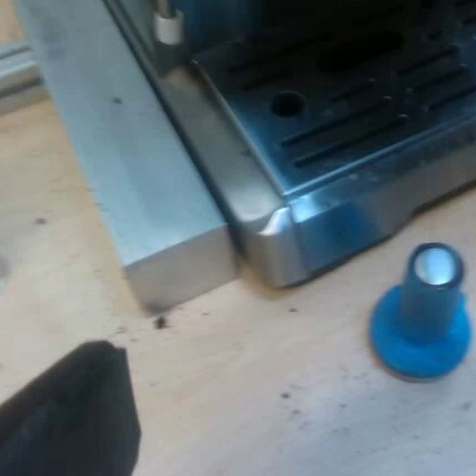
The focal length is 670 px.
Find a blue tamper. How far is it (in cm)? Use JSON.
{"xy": [421, 315], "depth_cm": 29.8}
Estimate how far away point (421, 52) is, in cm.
38.0
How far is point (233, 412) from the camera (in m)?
0.319
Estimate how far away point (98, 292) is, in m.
0.355
